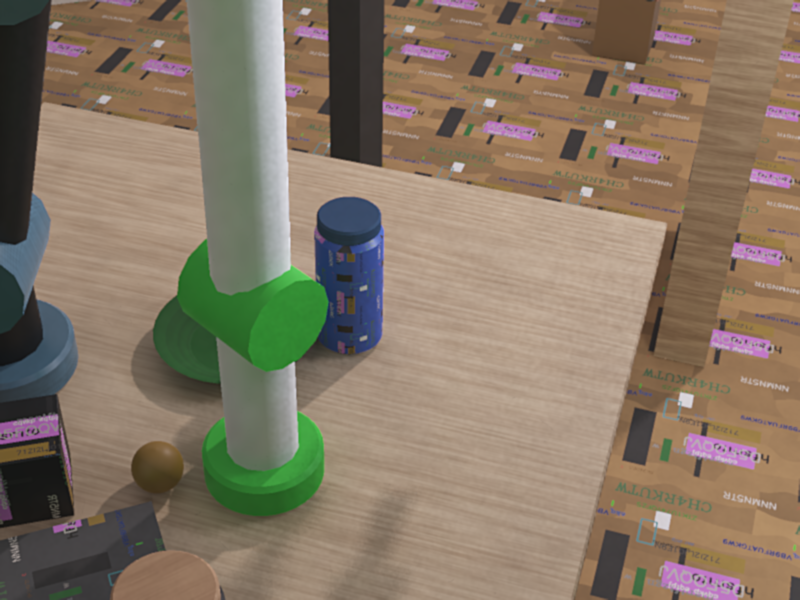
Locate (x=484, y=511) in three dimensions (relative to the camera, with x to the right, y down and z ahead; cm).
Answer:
(6.9, 17.3, 102.2)

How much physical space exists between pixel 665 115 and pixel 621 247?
181.8 cm

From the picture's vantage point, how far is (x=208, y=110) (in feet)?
2.616

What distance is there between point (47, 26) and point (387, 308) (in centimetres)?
44.1

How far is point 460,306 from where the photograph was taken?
1220 mm

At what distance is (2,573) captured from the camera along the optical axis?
94.4 cm

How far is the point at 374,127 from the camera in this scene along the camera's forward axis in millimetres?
2379

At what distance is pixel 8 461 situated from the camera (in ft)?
3.136

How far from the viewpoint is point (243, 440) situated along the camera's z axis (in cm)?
98.5

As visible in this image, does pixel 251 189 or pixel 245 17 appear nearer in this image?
pixel 245 17

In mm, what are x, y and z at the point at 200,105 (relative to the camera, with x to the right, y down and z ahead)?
(-128, -125, 802)

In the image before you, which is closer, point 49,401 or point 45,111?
point 49,401

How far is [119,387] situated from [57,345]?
0.217 ft

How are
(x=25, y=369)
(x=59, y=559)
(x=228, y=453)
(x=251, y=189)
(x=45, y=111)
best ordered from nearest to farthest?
(x=251, y=189), (x=59, y=559), (x=228, y=453), (x=25, y=369), (x=45, y=111)

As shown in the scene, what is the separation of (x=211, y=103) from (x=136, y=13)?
2723 millimetres

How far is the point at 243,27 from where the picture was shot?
75.5 centimetres

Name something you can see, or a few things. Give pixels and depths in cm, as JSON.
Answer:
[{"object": "ball", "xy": [157, 467], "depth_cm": 100.2}]

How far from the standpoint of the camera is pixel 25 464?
95.9 centimetres
